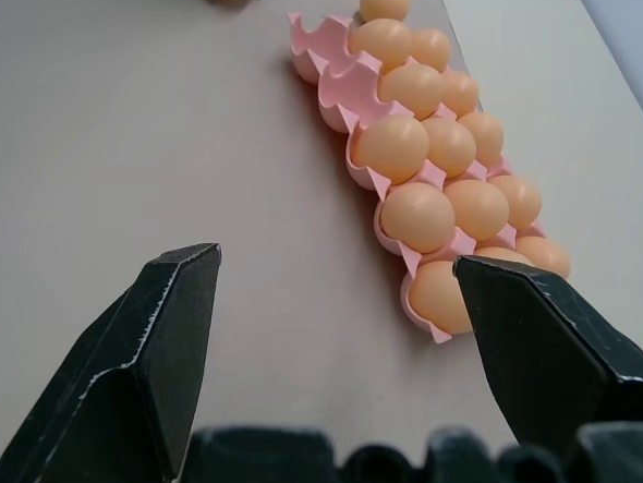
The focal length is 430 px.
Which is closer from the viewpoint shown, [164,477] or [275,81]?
[164,477]

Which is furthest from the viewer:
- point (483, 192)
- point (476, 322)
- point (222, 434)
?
point (483, 192)

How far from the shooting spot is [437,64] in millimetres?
327

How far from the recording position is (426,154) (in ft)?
0.86

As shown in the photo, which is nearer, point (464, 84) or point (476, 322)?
point (476, 322)

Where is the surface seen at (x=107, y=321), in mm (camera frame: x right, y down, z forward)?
(-32, 12, 64)

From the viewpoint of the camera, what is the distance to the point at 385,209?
0.799 ft

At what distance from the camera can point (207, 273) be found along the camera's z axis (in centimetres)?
9.5

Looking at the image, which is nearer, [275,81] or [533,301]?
[533,301]

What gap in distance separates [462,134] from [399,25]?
9.7 centimetres

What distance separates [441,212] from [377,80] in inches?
4.27

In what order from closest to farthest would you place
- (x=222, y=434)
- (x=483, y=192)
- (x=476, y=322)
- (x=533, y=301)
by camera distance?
(x=222, y=434), (x=533, y=301), (x=476, y=322), (x=483, y=192)

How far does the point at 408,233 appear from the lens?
0.24m

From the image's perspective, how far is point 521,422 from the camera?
0.08 metres

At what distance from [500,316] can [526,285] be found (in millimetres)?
12

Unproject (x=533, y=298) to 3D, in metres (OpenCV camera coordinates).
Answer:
(0.035, 0.009, 0.073)

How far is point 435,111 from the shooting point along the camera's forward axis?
0.983 ft

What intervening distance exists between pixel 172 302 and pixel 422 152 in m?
0.22

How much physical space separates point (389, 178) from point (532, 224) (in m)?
0.12

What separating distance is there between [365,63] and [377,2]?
3.98 inches

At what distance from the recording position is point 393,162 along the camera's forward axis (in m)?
0.25

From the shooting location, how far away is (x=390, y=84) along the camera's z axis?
28.6 cm

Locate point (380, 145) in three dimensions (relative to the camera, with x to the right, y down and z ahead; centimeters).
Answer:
(3.5, -5.6, 25.1)
